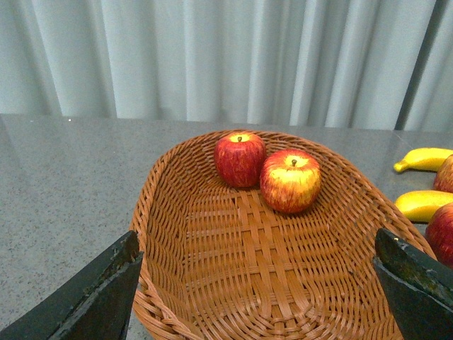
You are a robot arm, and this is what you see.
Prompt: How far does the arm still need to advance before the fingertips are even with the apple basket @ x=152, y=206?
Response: 5.6 in

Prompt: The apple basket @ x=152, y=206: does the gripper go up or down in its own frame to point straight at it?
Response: down

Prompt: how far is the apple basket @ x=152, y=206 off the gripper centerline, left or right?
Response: left: 3.1 in

